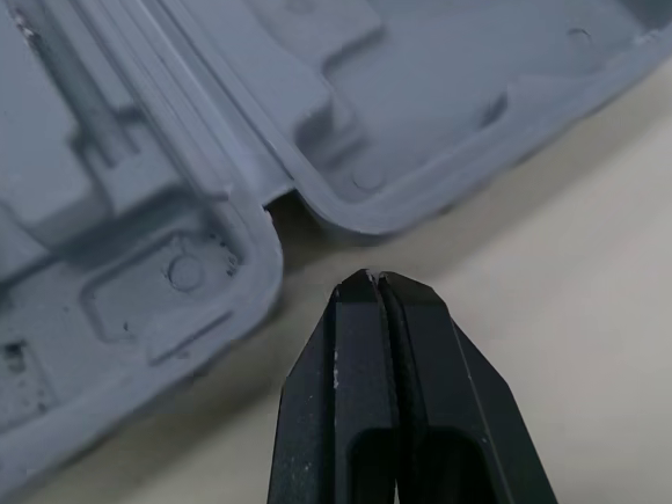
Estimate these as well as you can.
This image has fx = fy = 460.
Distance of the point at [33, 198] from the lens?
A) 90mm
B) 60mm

A

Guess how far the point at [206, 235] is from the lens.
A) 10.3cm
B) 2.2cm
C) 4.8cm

A

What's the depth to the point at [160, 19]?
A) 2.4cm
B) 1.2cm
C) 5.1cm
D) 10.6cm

D

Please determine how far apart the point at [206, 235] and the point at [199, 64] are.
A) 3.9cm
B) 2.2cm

A

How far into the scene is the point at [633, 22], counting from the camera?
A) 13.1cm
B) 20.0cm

A

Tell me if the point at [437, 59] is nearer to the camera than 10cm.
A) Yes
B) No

B

